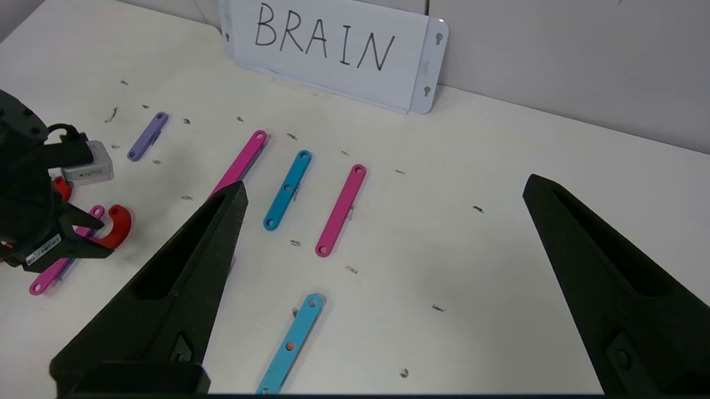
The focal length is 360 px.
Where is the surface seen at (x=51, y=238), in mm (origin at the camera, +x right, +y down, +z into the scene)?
(-304, 35, 355)

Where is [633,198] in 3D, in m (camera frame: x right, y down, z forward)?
(0.320, -0.006, 0.414)

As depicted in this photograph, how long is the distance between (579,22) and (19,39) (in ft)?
3.041

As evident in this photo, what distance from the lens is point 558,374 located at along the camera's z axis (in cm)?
35.1

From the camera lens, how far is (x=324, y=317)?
1.313 feet

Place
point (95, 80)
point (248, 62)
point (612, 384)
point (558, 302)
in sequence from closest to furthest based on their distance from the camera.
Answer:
point (612, 384) → point (558, 302) → point (248, 62) → point (95, 80)

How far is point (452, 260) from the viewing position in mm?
409

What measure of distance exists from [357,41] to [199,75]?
10.90 inches

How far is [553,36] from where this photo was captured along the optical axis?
38.7cm

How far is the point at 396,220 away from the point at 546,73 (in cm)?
25.1

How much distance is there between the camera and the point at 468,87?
495 mm

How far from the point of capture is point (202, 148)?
1.698 feet

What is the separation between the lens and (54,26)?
68.1cm

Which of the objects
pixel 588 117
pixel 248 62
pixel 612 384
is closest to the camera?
pixel 612 384

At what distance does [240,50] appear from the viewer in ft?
1.845

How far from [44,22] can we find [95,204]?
1.519 ft

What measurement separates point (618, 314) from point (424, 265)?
0.329 metres

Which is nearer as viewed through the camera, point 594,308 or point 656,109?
point 594,308

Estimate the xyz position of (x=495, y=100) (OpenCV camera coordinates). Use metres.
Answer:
(0.189, -0.140, 0.491)

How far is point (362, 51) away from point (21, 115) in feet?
1.211

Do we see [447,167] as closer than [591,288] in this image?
No

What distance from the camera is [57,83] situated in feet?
2.009

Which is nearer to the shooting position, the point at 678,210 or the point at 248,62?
the point at 678,210
